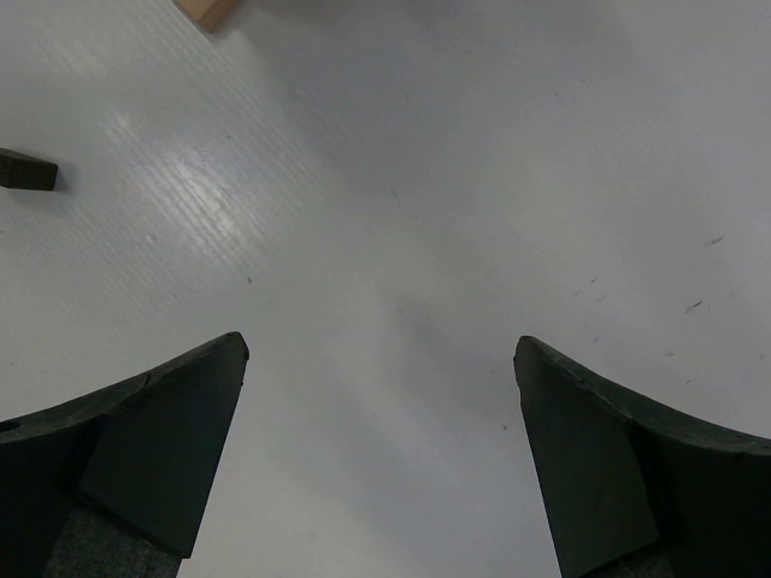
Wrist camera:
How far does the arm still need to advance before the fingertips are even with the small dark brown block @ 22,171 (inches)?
4.1 inches.
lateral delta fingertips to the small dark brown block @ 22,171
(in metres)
Left 0.175 metres.
